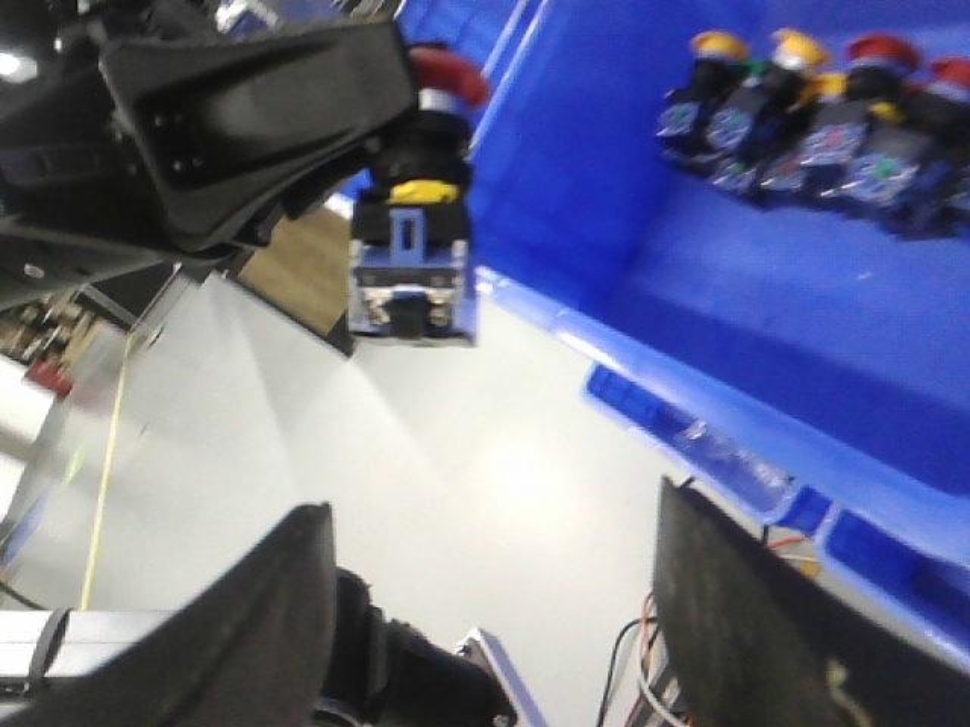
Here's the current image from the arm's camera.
With the gripper as reference, the blue bin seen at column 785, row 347 sits to the right.
Along the tool axis, the blue bin sits beyond the tool tip by 31.3 cm.
